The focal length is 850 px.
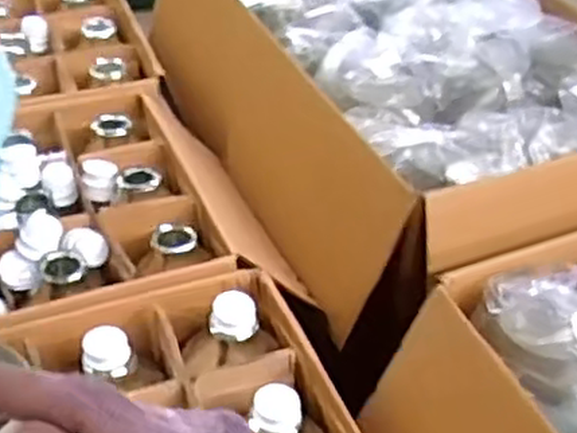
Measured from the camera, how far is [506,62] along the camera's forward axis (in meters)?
1.066

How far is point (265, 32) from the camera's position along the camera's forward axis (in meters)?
1.118

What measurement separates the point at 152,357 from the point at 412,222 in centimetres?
29.6

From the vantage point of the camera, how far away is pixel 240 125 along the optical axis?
117.8 centimetres

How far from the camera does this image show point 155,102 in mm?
1093

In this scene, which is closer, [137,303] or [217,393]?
[217,393]

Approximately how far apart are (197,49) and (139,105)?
187 mm

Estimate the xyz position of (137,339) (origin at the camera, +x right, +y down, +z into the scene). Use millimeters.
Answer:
(-147, 122, 835)

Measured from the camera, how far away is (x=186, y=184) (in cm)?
98.3

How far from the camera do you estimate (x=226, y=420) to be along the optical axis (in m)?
0.286

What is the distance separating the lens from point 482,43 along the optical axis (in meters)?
1.078

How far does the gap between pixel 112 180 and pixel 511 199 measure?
543mm

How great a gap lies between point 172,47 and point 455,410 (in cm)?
79.1

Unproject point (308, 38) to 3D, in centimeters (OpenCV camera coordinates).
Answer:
(2.7, -22.2, 109.4)

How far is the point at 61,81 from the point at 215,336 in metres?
0.530

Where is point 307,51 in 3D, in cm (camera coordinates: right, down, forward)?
(2.5, -20.1, 107.1)

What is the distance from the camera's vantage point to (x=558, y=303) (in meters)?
0.734

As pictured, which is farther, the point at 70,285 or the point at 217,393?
the point at 70,285

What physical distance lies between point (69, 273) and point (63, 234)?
49 millimetres

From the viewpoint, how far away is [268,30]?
111.5cm
